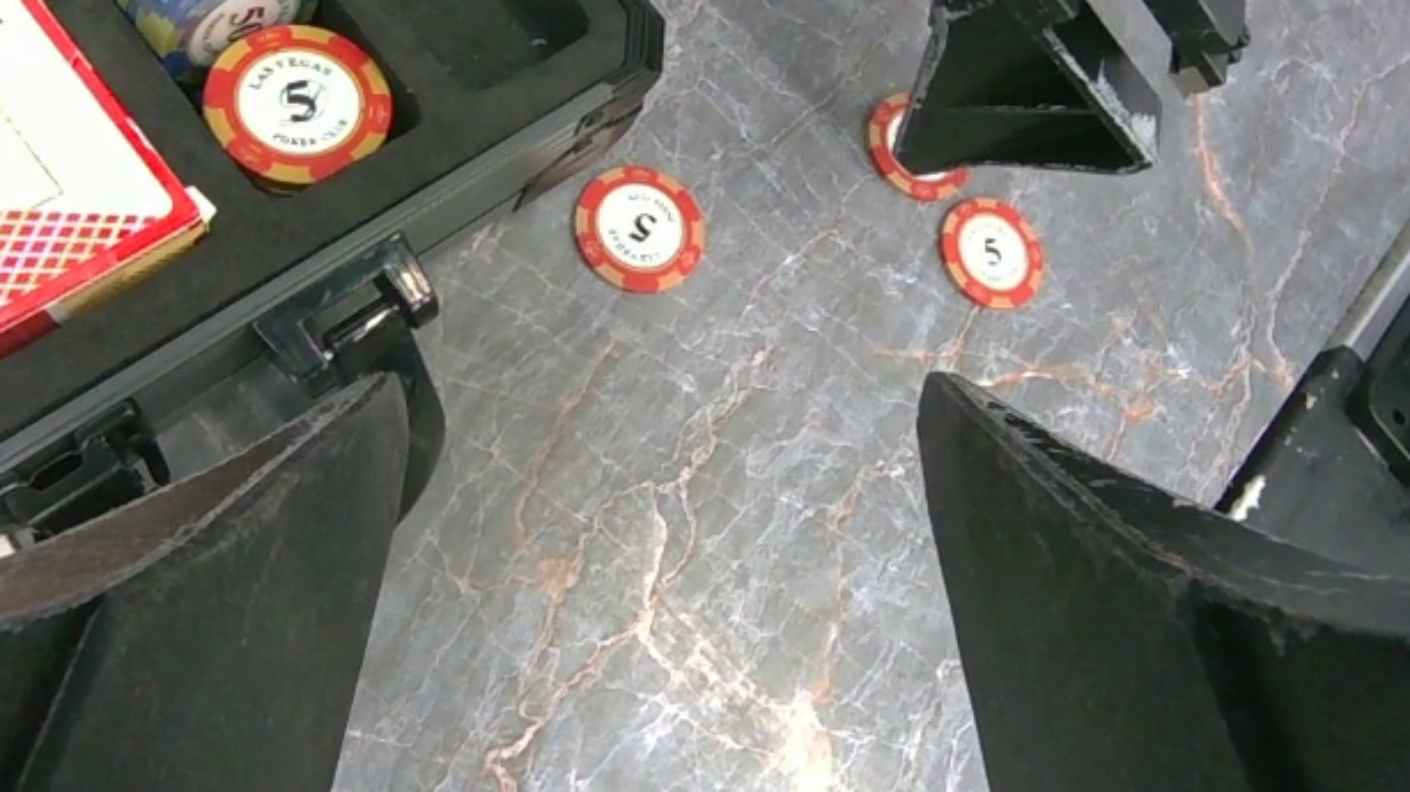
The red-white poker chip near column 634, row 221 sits 0.296 metres from the camera.
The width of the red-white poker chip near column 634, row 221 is 0.039 metres.
